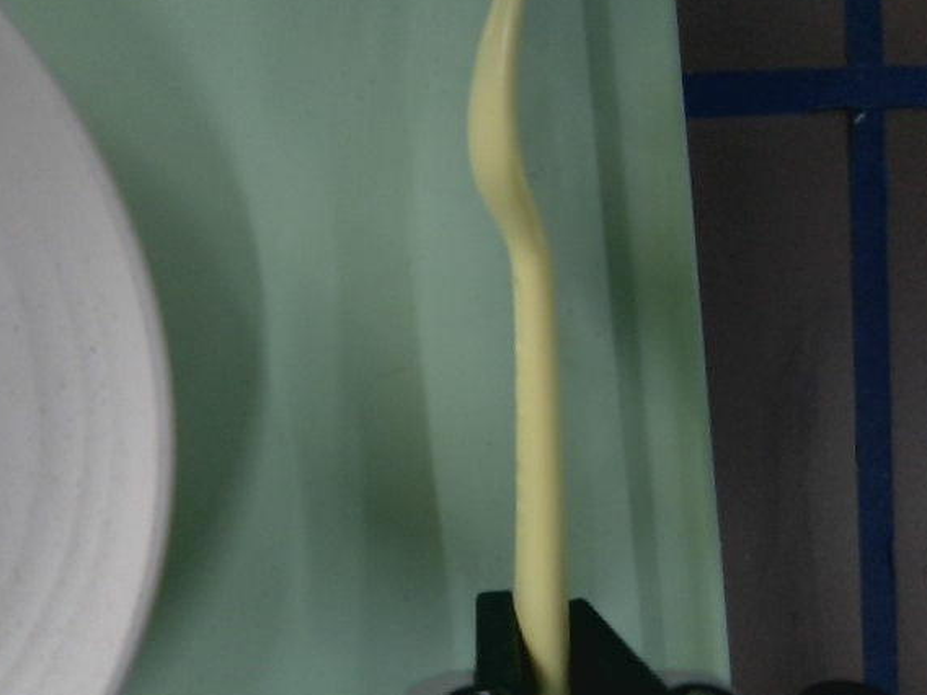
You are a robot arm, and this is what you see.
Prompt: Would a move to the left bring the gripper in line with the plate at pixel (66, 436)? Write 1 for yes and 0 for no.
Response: 1

